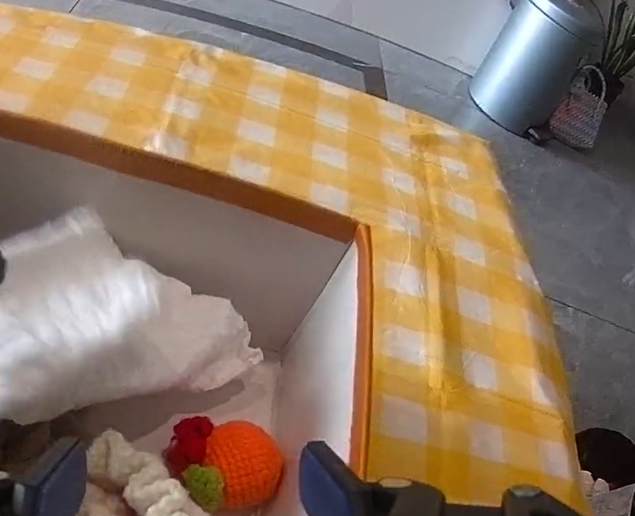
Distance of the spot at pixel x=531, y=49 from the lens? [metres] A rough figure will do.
1.48 m
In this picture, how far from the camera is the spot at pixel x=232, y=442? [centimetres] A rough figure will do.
27 cm
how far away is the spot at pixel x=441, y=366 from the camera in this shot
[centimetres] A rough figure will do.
39 cm
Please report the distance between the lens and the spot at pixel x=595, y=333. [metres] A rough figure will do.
1.22 m
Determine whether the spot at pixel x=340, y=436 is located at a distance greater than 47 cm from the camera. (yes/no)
No
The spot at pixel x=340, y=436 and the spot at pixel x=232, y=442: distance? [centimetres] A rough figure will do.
7 cm
